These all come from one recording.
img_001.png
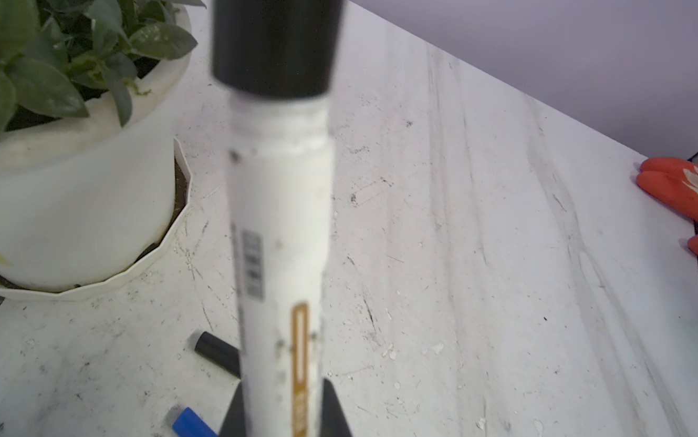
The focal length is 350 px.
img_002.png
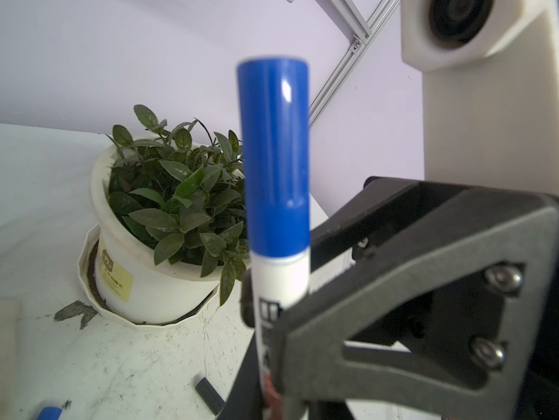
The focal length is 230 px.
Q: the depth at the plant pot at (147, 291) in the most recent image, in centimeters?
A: 21.8 cm
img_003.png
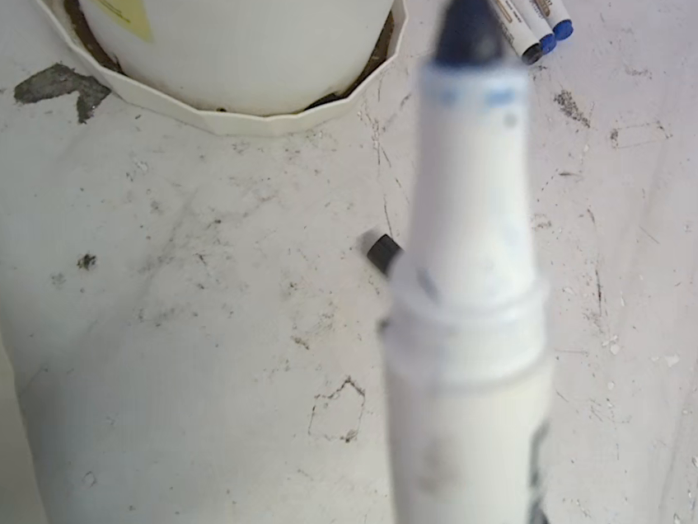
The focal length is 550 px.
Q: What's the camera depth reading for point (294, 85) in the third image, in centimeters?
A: 24.1 cm
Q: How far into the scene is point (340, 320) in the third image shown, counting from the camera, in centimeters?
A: 24.5 cm
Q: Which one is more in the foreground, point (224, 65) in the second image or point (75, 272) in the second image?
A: point (75, 272) in the second image
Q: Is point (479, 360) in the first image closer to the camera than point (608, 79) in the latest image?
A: yep
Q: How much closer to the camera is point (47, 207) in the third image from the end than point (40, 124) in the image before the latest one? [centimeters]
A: 22.5 cm
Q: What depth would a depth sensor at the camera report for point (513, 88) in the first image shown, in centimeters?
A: 52.4 cm
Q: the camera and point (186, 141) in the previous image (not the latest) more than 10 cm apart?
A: yep
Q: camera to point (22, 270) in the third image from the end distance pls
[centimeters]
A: 17.0 cm
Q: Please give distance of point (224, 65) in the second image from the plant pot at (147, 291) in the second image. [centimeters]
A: 41.6 cm
